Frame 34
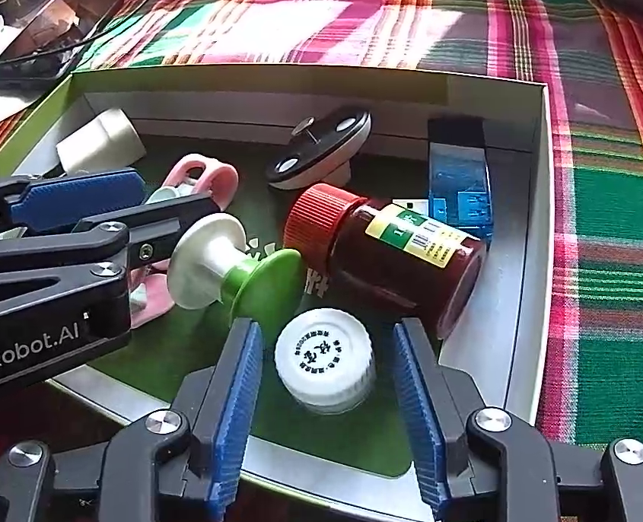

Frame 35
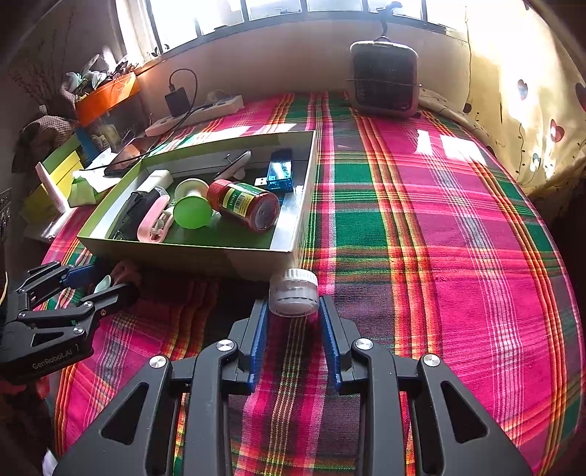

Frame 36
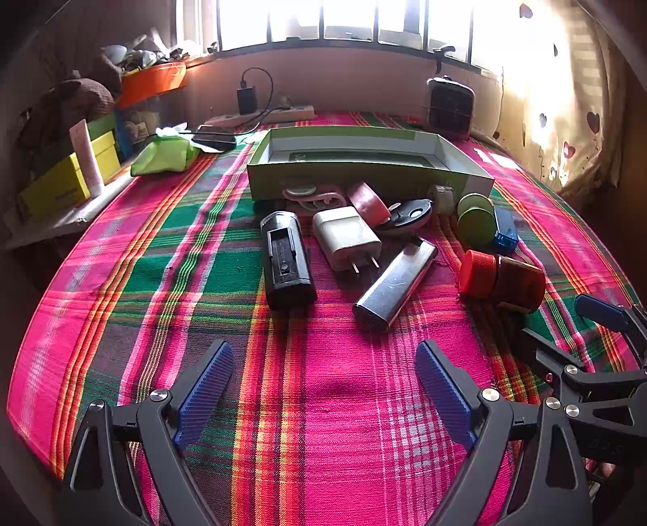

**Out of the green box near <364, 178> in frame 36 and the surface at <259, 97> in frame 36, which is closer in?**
green box near <364, 178> in frame 36

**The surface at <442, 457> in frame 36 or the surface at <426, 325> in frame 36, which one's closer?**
surface at <442, 457> in frame 36

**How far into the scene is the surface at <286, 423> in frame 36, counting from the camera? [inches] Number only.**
3.7

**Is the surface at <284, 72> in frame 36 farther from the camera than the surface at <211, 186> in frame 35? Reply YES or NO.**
YES

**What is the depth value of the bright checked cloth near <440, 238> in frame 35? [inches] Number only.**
5.7

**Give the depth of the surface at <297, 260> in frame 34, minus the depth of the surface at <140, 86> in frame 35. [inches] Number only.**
-12.1

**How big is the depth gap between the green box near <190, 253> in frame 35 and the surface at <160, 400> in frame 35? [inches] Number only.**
3.1

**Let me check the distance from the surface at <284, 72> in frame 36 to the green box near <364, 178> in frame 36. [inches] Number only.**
21.7

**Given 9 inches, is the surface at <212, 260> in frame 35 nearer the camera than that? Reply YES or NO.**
YES

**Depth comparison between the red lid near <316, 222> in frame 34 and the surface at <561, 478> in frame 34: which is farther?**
red lid near <316, 222> in frame 34

